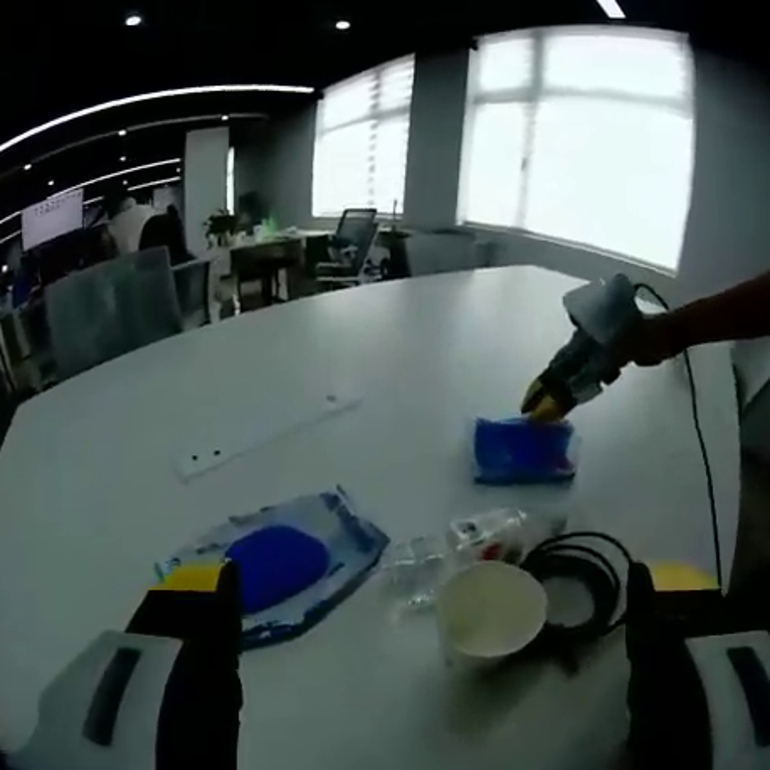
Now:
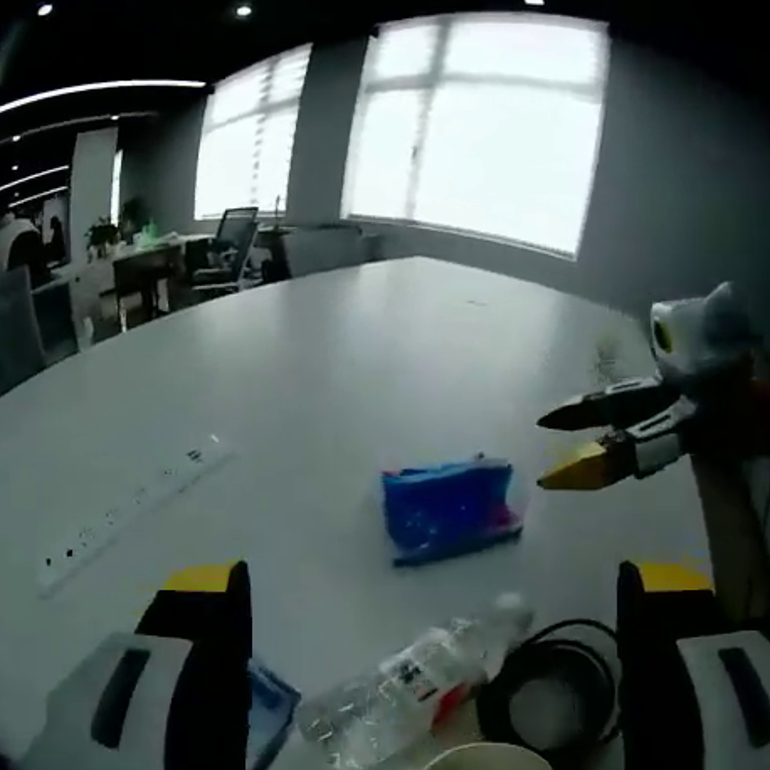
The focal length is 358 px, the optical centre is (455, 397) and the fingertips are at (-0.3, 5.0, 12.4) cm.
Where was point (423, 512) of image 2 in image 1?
[502, 444]
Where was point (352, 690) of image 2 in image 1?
[429, 539]
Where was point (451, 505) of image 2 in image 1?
[524, 446]
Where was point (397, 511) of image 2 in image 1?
[483, 441]
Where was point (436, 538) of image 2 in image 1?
[509, 465]
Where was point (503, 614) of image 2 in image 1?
[545, 516]
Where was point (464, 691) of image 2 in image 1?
[504, 551]
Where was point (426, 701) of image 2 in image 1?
[476, 547]
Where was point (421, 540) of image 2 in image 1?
[497, 464]
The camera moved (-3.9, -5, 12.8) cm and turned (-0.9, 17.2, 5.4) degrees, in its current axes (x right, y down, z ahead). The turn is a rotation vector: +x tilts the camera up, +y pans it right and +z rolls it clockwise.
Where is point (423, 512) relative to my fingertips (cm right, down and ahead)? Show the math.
In image 1: (502, 444)
Lens distortion: small
Corrected for the turn = (502, 444) rotated by (0.9, -17.2, -5.4) degrees = (398, 439)
Disparity in y = 439 - 512 = -73 px
Pixels from centre = 439 - 397 = 42 px
Depth = (focal length * move down - pixels from centre * move ahead) / disparity = (358 * (-5) - 42 * 12.8) / (-73) = (-1790 - 537.6) / (-73) = -2327.6 / (-73) = 31.9 cm
Right of the camera ≈ -3.0 cm
Down from the camera ≈ 10.7 cm
From the fingertips = (right, down, depth) - fingertips = (-3.0, 10.7, 31.9) - (-0.3, 5.0, 12.4) = (-2.7, 5.7, 19.5) cm
Would closing now pinch that exact spot? no
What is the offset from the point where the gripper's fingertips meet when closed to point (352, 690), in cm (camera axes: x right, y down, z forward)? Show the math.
In image 1: (429, 539)
Lens distortion: too large to triangulate
Estimated depth ≈ 16.3 cm
Right of the camera ≈ -6.6 cm
Down from the camera ≈ 18.6 cm
From the fingertips = (right, down, depth) - fingertips = (-6.6, 18.6, 16.3) - (-0.3, 5.0, 12.4) = (-6.3, 13.6, 3.9) cm
Would closing now pinch that exact spot? no
